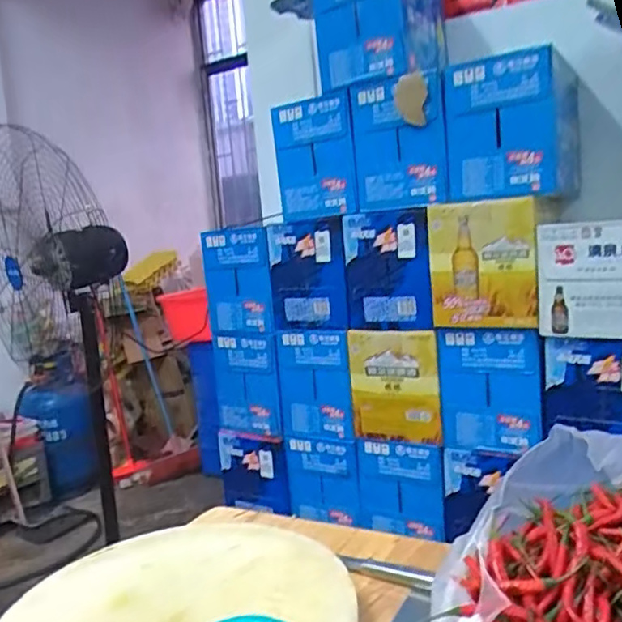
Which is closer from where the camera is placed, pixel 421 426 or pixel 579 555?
pixel 579 555

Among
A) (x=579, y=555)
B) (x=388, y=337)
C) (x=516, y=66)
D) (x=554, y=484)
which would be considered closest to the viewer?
(x=579, y=555)

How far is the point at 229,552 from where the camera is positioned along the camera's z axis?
2.468 ft

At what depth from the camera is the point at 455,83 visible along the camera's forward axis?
4.289ft

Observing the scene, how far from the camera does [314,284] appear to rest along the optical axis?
5.172ft

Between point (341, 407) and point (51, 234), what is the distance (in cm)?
83.0

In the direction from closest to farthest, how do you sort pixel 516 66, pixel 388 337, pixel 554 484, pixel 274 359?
pixel 554 484, pixel 516 66, pixel 388 337, pixel 274 359

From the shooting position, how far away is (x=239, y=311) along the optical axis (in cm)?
166.9

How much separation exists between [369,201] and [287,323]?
1.340 ft

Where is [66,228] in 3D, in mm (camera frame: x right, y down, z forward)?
(-590, -198, 1476)

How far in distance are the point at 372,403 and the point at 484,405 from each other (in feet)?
0.907

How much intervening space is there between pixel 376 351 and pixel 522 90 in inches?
25.88

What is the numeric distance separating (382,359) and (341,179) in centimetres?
44.5

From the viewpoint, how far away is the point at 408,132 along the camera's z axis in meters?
1.392

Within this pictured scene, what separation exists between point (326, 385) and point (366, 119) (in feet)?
2.196

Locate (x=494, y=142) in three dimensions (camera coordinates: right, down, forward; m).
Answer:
(0.387, -0.357, 1.294)

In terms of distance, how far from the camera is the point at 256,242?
1637 mm

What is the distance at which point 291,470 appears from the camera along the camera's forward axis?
66.61 inches

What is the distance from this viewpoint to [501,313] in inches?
51.58

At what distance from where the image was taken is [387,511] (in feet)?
5.092

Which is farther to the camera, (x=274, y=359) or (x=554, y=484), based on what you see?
(x=274, y=359)

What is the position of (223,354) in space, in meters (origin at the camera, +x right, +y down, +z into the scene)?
(-0.253, 0.125, 1.768)

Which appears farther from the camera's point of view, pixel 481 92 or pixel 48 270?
pixel 48 270
